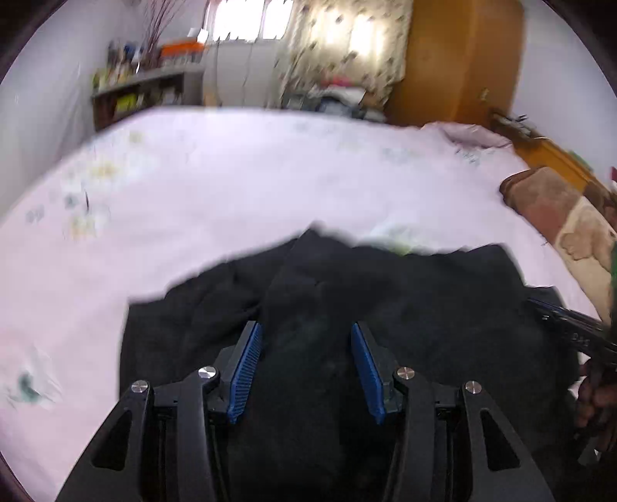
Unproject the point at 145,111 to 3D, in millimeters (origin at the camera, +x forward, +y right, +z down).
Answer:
(942, -940, -918)

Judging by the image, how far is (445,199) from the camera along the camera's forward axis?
0.434m

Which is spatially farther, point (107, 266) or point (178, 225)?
point (178, 225)

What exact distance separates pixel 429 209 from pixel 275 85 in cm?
141.6

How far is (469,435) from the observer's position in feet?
0.137

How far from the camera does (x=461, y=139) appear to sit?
83.3 cm

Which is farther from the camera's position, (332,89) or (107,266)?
(332,89)

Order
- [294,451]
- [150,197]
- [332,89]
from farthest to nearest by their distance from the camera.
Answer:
[332,89]
[150,197]
[294,451]

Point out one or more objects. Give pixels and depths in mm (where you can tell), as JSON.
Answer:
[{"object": "black padded jacket", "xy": [386, 289]}, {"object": "pale floral bed sheet", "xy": [270, 174], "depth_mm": 356}, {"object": "cluttered shelf", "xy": [143, 93], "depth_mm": 894}, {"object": "wooden wardrobe", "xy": [455, 57]}]

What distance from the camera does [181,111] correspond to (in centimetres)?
63.8

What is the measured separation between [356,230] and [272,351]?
21.1 cm

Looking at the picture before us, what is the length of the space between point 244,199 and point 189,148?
0.231 meters

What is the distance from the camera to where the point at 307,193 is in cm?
33.5

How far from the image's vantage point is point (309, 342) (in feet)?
0.416

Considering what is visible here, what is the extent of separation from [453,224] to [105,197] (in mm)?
568

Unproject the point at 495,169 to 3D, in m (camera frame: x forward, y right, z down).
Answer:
(0.703, 0.828, -0.414)

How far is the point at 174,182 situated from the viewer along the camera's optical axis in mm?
292

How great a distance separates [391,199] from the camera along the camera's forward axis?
14.93 inches
